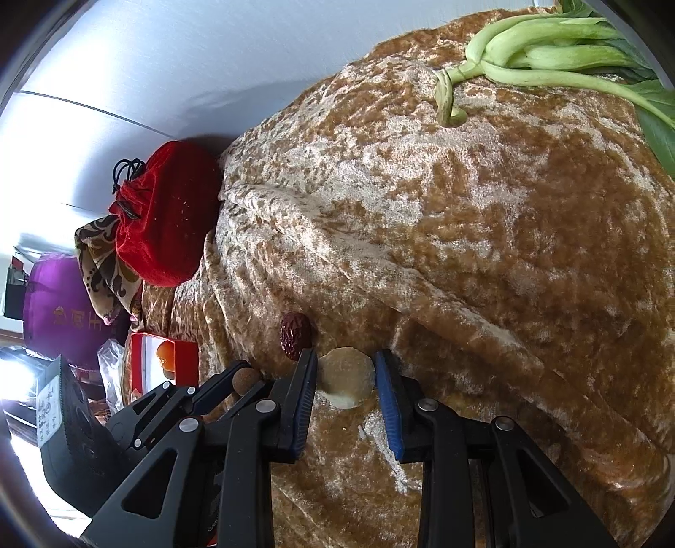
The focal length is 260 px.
[request] How far from the camera would you say the surface at [264, 379] is (centimeters)? A rough figure will do. Use a full sentence.
[reply] The camera sees the surface at [264, 379] at a depth of 16 centimetres.
[request] If you measured from the camera, would the surface at [422, 124] or the surface at [489, 171] be closer? Use a full sentence.
[reply] Of the surface at [489, 171] and the surface at [422, 124], the one nearer the lens is the surface at [489, 171].
[request] For the surface at [385, 183] and the surface at [226, 252], which is farther from the camera? Use a full sentence.
[reply] Between the surface at [385, 183] and the surface at [226, 252], the greater distance from the camera belongs to the surface at [226, 252].
[request] Give the depth of the surface at [321, 73] relative to the camera. Answer in centimeters. A rough figure will do. Use a full sentence.
[reply] The surface at [321, 73] is at a depth of 17 centimetres.
[request] What's the distance between the surface at [226, 252] and the surface at [489, 171] (centimeters)? A rough figure will do. Use a full sentence.
[reply] The 3D distance between the surface at [226, 252] and the surface at [489, 171] comes to 20 centimetres.
[request] Looking at this photo, what's the depth of the surface at [443, 261] (centimeters)? A rough figure will do. Use a full sentence.
[reply] From the lens, the surface at [443, 261] is about 10 centimetres away.
[request] What is the direct line distance between the surface at [385, 183] and the surface at [443, 261] (centimeters)? A rough figure will do. Use a full sentence.
[reply] The straight-line distance between the surface at [385, 183] and the surface at [443, 261] is 5 centimetres.
